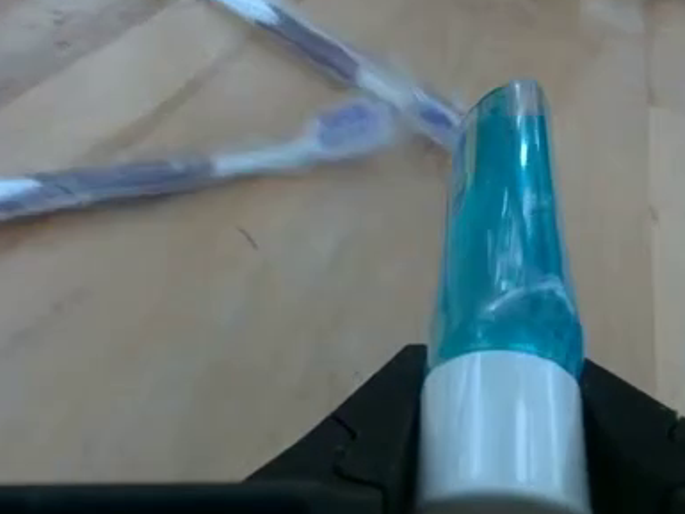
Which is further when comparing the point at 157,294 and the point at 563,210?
the point at 563,210

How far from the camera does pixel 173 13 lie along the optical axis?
0.919 ft

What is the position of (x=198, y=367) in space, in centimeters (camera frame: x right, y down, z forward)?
(-3.6, 2.8, 15.0)

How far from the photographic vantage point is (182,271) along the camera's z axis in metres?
0.172

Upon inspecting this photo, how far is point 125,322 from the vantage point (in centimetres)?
15.7

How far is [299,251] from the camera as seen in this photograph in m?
0.181

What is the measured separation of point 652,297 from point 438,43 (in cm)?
17.5

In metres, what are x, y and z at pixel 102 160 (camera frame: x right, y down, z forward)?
(-0.078, -0.031, 0.202)

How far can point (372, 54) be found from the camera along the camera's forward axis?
276 millimetres

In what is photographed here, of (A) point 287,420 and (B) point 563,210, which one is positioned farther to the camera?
(B) point 563,210

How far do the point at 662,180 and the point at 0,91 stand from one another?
25.7cm

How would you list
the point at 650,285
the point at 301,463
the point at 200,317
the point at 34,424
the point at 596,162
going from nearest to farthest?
the point at 301,463 < the point at 34,424 < the point at 200,317 < the point at 650,285 < the point at 596,162

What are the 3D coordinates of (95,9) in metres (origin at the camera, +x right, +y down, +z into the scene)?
(-0.108, -0.110, 0.274)

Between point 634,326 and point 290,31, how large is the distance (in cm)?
19.3

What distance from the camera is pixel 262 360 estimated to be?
15.3cm

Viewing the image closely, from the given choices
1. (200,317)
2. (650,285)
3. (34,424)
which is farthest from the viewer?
(650,285)

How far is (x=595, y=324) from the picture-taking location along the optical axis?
17.1cm

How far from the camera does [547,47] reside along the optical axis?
0.308 metres

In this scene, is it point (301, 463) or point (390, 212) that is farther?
point (390, 212)

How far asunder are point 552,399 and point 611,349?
0.358 feet

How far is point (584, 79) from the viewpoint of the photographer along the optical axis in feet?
0.938

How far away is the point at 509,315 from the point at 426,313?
9.0cm

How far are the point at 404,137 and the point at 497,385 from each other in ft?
0.559
